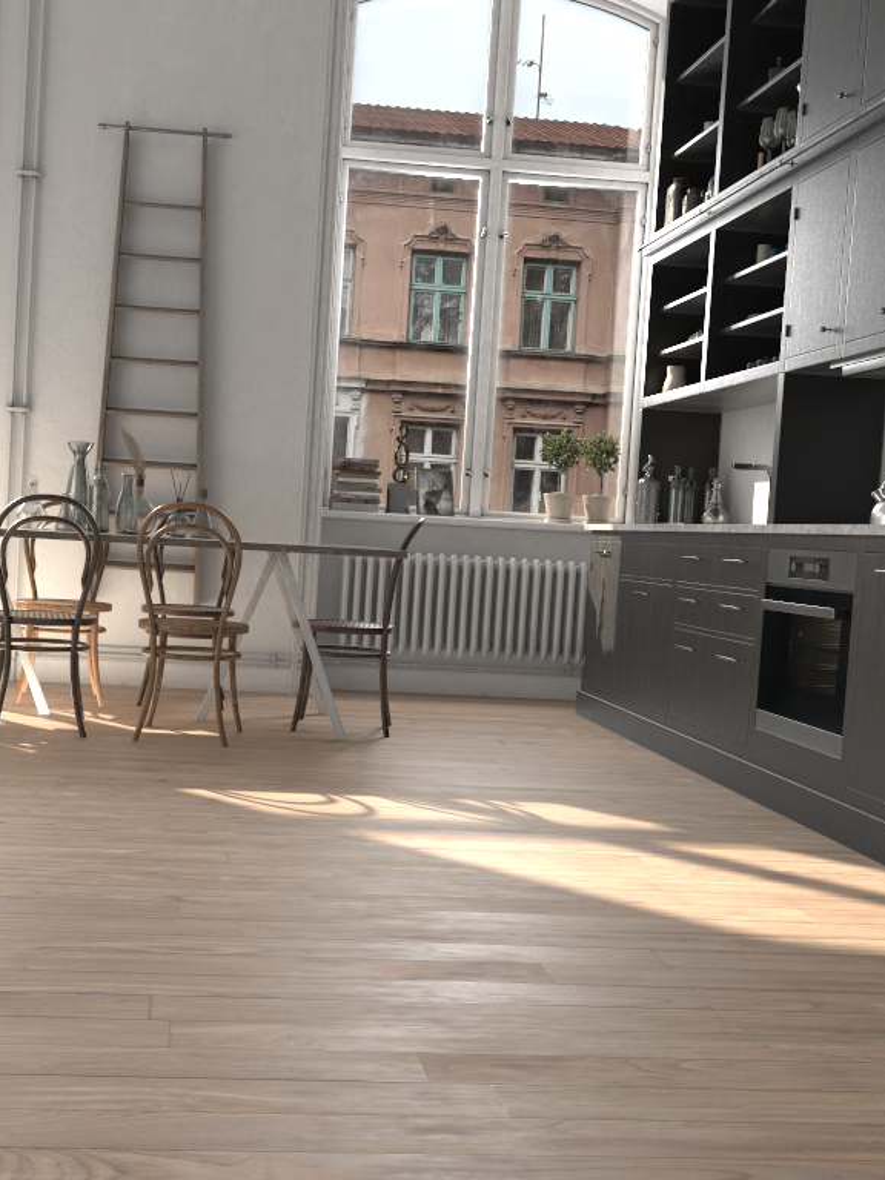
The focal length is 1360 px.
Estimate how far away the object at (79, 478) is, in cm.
589.2
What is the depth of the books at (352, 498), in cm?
730.8
